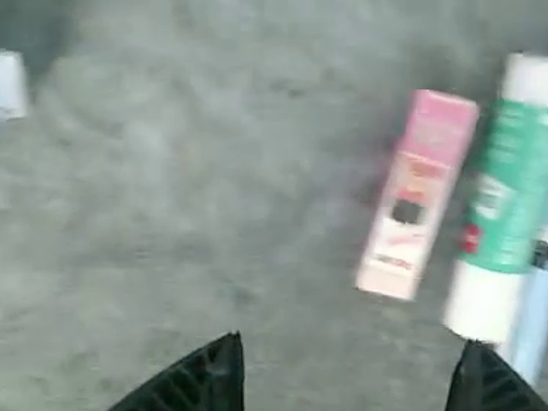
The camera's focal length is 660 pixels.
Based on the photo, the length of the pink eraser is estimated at 2.3 inches.
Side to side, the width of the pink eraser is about 0.7 inches.
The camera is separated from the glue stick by 7.4 inches.
